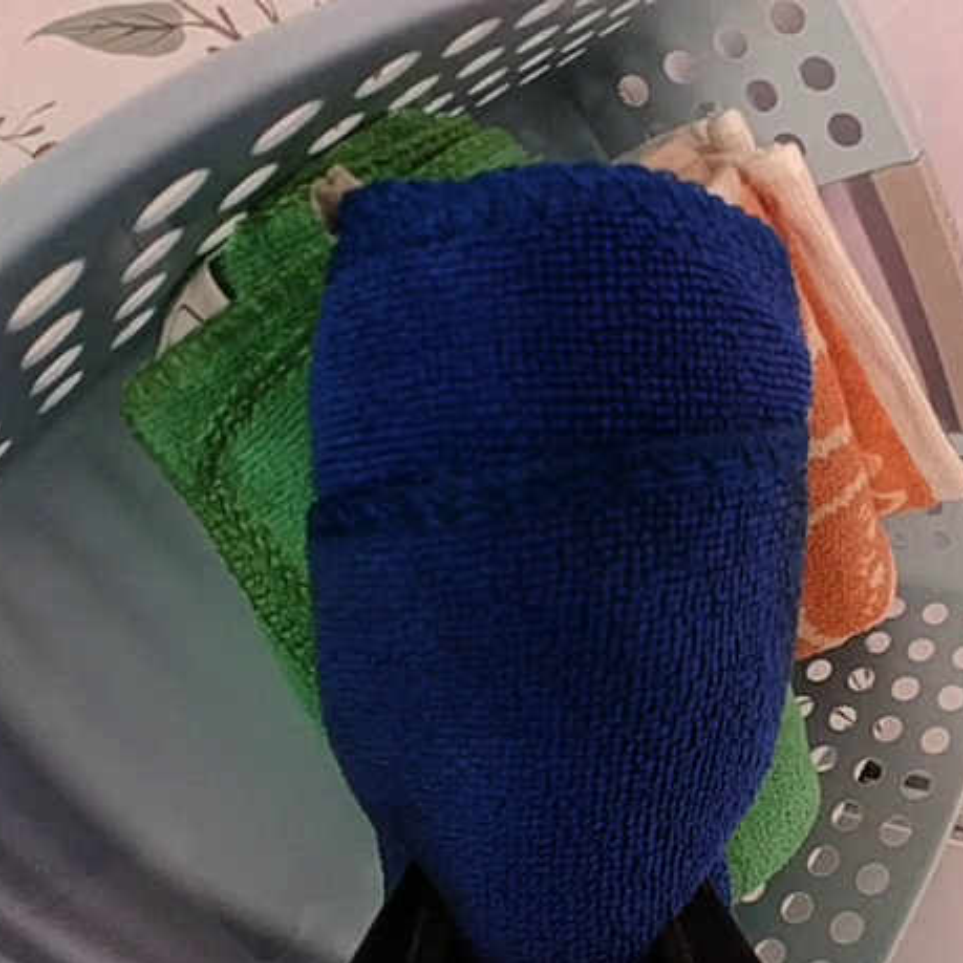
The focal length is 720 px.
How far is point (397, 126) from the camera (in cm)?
8.6
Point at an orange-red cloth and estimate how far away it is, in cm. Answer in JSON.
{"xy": [844, 483], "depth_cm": 13.7}
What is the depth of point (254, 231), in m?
0.080
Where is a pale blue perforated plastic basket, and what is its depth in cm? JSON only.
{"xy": [59, 294], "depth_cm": 5.3}
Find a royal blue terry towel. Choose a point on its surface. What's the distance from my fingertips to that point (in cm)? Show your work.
Where the fingertips would meet: at (552, 865), depth: about 9.3 cm
Royal blue terry towel: at (561, 590), depth: about 5.9 cm
Forward = object depth - fingertip depth = 5.9 - 9.3 = -3.4 cm
Right of the fingertips: about 0.0 cm
Down from the fingertips: about -4.5 cm
Distance = sqrt(forward^2 + right^2 + down^2) = sqrt((-3.4)^2 + 0.0^2 + (-4.5)^2) = 5.6 cm
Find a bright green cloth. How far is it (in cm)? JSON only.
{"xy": [227, 420], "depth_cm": 8.2}
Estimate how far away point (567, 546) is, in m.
0.058
